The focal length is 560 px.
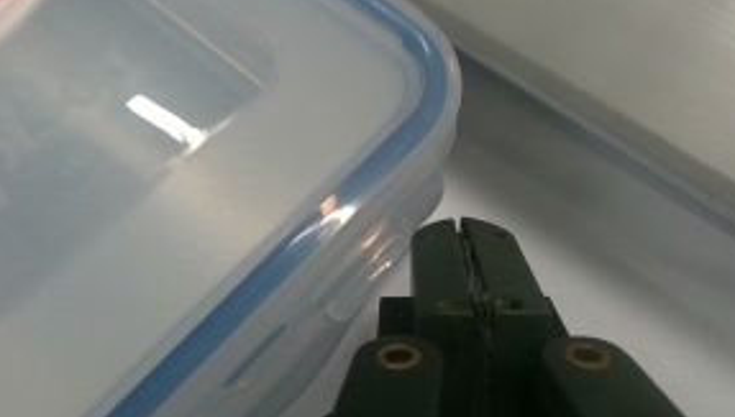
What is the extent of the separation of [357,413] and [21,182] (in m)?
0.153

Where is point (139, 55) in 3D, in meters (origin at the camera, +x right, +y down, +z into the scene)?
(-0.073, -0.049, 0.188)

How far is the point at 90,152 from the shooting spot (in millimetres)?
175

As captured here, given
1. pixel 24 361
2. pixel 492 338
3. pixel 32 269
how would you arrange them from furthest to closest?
pixel 32 269 → pixel 24 361 → pixel 492 338

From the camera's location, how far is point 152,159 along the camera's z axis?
0.172 metres

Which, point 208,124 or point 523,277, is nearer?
point 523,277

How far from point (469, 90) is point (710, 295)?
0.296ft

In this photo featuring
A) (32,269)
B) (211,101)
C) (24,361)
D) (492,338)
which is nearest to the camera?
(492,338)

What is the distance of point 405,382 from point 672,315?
0.105m

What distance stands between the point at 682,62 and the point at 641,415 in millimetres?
139

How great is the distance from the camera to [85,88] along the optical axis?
7.28 inches

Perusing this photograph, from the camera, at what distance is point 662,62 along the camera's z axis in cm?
16.2

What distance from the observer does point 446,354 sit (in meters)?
0.079

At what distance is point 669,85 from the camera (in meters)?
0.158

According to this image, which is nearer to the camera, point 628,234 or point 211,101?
point 628,234

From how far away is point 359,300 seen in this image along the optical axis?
14.3 centimetres

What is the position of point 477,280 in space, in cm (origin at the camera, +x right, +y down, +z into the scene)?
(1.8, 1.2, 9.1)

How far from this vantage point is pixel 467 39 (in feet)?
0.576

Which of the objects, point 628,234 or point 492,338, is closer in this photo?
point 492,338

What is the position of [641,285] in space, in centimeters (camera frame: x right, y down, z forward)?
(7.4, 2.1, 14.3)

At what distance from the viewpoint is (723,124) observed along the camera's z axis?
0.150 m

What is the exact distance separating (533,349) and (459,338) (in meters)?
0.011

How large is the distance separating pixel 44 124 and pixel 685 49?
0.649 feet
